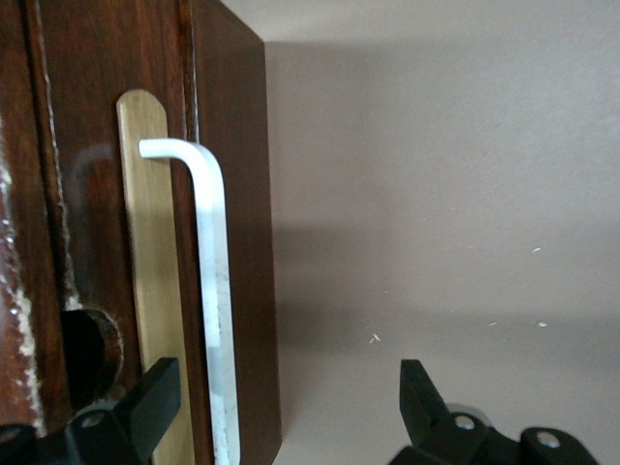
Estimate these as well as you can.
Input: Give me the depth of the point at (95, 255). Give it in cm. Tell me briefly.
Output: Somewhere near 14.0 cm.
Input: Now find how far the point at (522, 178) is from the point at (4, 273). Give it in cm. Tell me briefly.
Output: My estimate is 28.1 cm.
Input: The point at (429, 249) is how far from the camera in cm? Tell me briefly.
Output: That's 27.9 cm.
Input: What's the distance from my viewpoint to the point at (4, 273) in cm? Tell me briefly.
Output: Maybe 11.0 cm.
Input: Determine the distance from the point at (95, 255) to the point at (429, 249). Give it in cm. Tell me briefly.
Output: It comes to 21.8 cm.
